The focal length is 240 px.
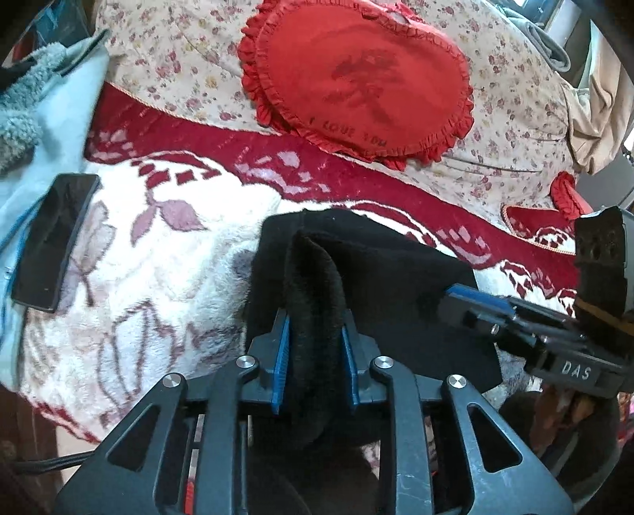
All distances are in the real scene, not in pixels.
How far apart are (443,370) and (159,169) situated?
331 millimetres

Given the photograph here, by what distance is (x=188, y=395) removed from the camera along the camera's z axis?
0.209 feet

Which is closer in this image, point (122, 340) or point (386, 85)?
point (122, 340)

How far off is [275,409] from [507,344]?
0.407ft

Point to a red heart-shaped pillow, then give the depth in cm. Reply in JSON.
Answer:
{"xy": [356, 79], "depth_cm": 28.6}

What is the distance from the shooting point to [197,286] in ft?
0.553

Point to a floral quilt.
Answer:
[515, 119]

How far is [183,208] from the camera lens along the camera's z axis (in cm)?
20.0

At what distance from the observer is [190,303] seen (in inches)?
6.34

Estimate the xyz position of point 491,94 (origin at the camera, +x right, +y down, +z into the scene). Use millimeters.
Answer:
(458, -426, 393)

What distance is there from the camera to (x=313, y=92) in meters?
0.304

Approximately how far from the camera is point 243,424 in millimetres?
57

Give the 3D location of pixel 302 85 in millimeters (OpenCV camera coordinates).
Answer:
(-17, -260, 298)

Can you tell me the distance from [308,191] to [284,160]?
4.8 centimetres

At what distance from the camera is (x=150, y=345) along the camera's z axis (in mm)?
138

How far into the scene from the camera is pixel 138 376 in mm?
127

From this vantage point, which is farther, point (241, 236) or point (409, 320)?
point (241, 236)

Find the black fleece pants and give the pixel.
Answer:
(380, 257)

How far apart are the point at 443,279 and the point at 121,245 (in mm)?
272

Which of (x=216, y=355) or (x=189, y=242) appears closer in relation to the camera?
(x=216, y=355)
